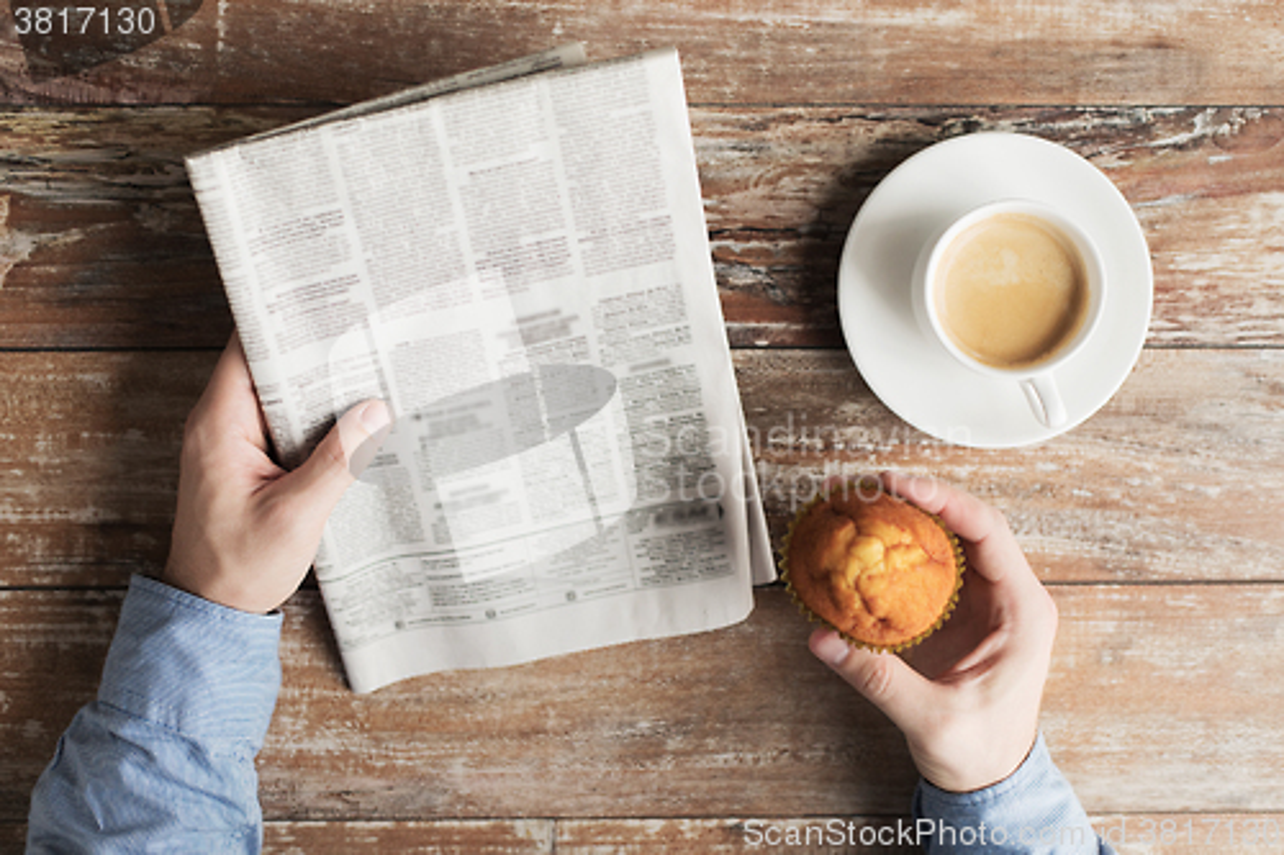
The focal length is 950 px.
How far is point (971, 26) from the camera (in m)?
0.465
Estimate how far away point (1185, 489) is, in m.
0.488
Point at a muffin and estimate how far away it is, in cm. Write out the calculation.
Position in the image: (871, 566)
Edge pixels: (792, 527), (954, 604)
Apparent size = √((954 - 792)² + (604 - 527)²) = 179 px
Real size ≈ 7.5 cm
Distance = focal length · real size / apparent size = 950 · 7.5 / 179 = 39.8 cm
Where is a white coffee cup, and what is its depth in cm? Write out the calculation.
Position in the image: (1013, 299)
Edge pixels: (971, 211), (1064, 422)
Apparent size = √((1064 - 971)² + (422 - 211)²) = 231 px
Real size ≈ 10.4 cm
Distance = focal length · real size / apparent size = 950 · 10.4 / 231 = 42.8 cm
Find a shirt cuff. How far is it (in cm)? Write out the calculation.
Position in the image: (1010, 812)
Edge pixels: (915, 815), (1082, 810)
Apparent size = √((1082 - 915)² + (815 - 810)²) = 167 px
Real size ≈ 8.0 cm
Distance = focal length · real size / apparent size = 950 · 8.0 / 167 = 45.5 cm
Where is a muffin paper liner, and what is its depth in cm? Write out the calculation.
Position in the image: (846, 635)
Edge pixels: (781, 563), (956, 599)
Apparent size = √((956 - 781)² + (599 - 563)²) = 179 px
Real size ≈ 8.3 cm
Distance = focal length · real size / apparent size = 950 · 8.3 / 179 = 44.1 cm
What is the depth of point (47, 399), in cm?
48.3
